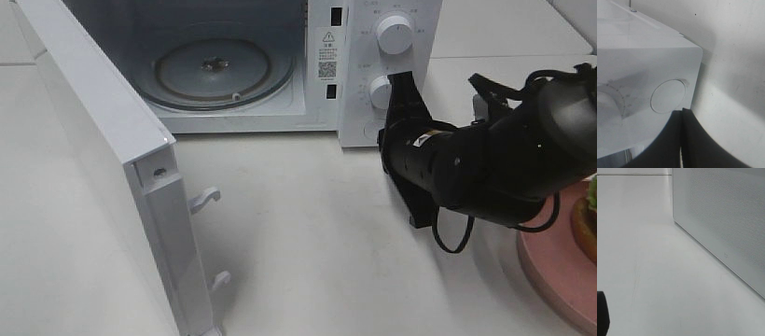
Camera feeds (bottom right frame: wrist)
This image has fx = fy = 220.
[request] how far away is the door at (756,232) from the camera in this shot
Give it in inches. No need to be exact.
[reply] ~14 inches
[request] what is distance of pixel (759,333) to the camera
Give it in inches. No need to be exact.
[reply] ~15 inches
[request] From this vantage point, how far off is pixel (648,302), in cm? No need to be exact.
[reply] ~41 centimeters
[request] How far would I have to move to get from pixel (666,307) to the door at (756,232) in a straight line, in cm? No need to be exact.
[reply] ~21 centimeters
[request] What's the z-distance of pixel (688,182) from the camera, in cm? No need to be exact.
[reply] ~43 centimeters
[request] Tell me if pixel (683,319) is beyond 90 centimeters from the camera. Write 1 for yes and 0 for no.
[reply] 0
